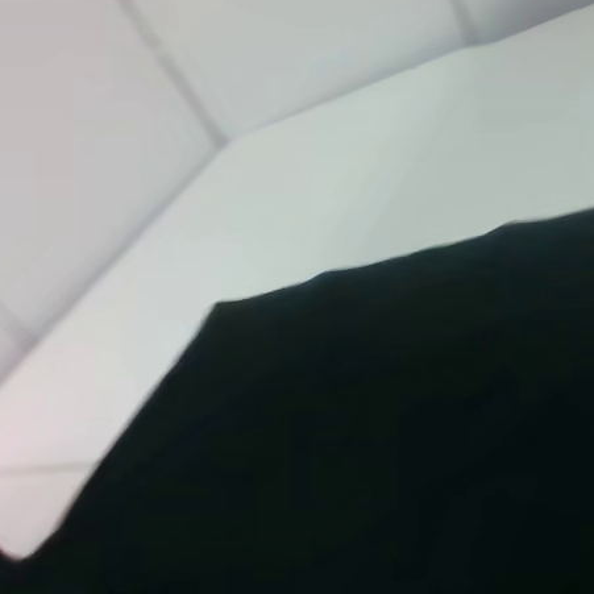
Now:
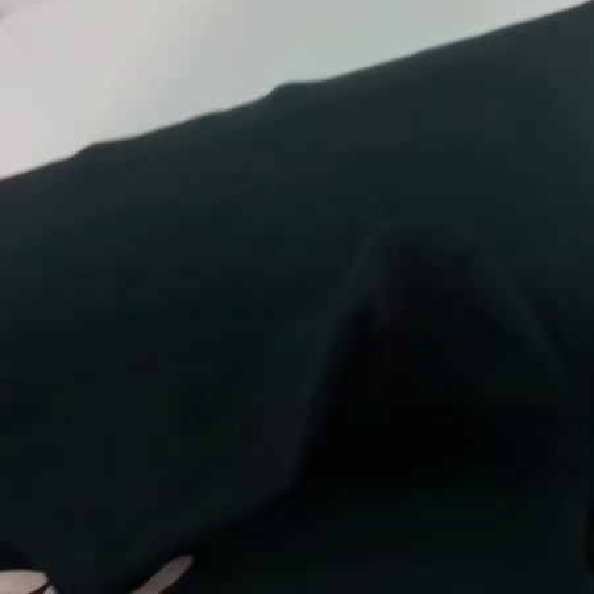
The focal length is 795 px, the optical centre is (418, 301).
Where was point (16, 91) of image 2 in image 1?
[243, 217]
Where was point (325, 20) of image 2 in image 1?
[536, 153]
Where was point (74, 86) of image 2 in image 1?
[296, 215]
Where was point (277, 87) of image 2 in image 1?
[501, 226]
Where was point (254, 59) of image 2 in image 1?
[468, 194]
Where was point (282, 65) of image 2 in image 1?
[496, 200]
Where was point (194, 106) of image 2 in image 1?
[412, 240]
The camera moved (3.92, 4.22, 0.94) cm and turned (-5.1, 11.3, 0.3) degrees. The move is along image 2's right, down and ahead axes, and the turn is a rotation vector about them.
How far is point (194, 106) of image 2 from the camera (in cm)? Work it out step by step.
Match in image 1: (412, 240)
Lens distortion: small
Corrected for the turn = (412, 240) rotated by (5.1, -11.3, -0.3) degrees = (251, 166)
Shift in y = 166 - 106 = 60 px
Pixels from centre = 166 - 301 = -135 px
Depth = (focal length × move down - pixels from centre × move ahead) / shift = (795 × 4.22 - (-135) × 0.94) / 60 = (3354.9 - (-126.9)) / 60 = 3481.8 / 60 = 58.0 cm
